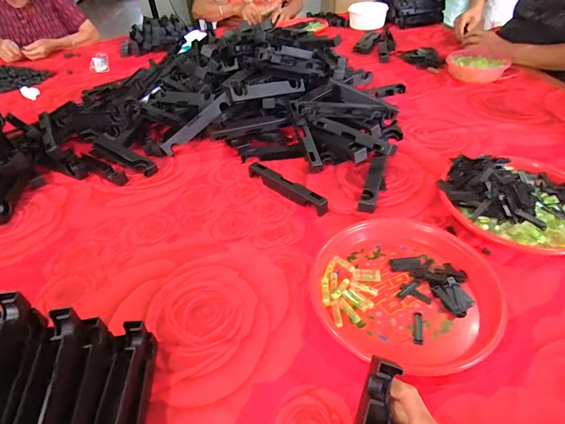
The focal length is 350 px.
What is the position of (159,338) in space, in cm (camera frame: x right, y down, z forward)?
(-17.4, 17.9, 49.1)

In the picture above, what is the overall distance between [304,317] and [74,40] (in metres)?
1.746

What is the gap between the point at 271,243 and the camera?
0.609 metres

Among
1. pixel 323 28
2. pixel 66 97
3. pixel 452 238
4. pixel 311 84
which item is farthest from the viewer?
pixel 323 28

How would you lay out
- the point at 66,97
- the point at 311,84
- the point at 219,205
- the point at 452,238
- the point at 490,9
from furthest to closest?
the point at 490,9 → the point at 66,97 → the point at 311,84 → the point at 219,205 → the point at 452,238

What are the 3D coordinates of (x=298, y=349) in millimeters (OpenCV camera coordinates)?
(22, 182, 462)

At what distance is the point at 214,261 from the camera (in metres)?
0.586

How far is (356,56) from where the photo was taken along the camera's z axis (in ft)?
3.985

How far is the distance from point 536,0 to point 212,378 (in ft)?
4.558

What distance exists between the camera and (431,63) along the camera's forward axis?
111.7cm

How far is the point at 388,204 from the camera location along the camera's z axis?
2.111 feet

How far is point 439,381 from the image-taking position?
42.0 cm

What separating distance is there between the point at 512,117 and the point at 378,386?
835 mm

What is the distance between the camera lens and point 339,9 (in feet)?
7.643

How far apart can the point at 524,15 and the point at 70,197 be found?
4.758ft

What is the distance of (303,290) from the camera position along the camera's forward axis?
1.732 ft

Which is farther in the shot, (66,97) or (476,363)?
(66,97)

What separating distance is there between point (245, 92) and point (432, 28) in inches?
38.12

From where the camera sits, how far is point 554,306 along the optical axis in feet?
1.608

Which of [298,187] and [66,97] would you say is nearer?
[298,187]

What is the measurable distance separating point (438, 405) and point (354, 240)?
0.225 metres

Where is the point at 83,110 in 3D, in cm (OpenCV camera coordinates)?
(-53.0, -26.9, 92.5)

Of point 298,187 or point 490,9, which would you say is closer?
point 298,187
